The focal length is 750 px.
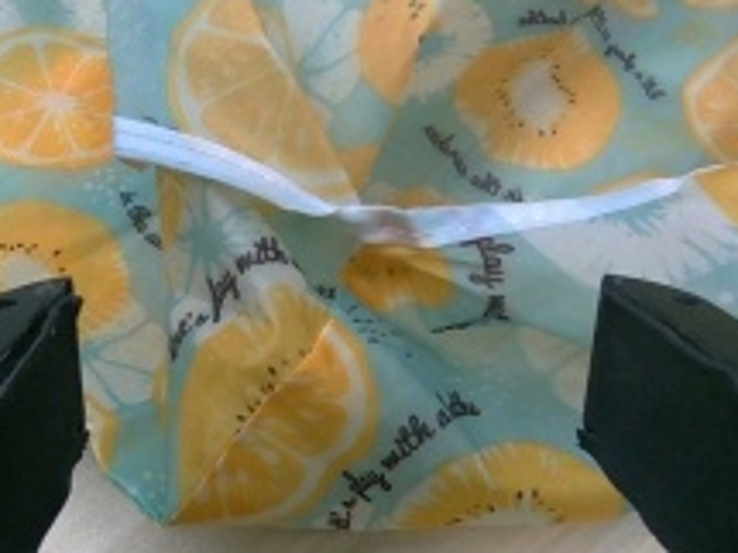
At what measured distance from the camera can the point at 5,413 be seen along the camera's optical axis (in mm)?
74

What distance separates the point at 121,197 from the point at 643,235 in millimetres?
121

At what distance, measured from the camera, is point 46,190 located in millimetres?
180

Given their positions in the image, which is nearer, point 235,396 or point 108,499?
point 235,396

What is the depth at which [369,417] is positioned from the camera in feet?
0.408

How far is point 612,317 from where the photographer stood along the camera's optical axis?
91mm

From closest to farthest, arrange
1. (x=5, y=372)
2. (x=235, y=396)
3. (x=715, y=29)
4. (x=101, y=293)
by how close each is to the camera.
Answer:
(x=5, y=372)
(x=235, y=396)
(x=101, y=293)
(x=715, y=29)

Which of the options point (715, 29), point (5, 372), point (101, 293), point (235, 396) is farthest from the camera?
point (715, 29)

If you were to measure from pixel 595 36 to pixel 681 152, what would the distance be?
0.134 feet

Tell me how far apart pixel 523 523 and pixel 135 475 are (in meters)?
0.081

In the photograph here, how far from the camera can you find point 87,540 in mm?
151

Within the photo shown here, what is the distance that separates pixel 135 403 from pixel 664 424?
115 mm

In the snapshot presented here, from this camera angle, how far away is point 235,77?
0.127m

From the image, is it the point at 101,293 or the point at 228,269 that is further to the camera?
the point at 101,293

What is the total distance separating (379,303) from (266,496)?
38 mm

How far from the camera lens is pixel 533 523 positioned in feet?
0.518

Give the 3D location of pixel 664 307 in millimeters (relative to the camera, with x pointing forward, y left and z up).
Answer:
(87, -32, -3)

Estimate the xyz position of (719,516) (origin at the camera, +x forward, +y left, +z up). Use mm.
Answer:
(75, -33, -23)

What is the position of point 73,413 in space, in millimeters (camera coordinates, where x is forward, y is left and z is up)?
(95, 39, -18)

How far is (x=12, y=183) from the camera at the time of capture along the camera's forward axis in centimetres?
18.0

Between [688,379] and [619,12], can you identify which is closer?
[688,379]

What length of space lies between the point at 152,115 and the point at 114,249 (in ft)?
0.213

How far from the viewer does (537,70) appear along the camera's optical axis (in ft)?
0.668
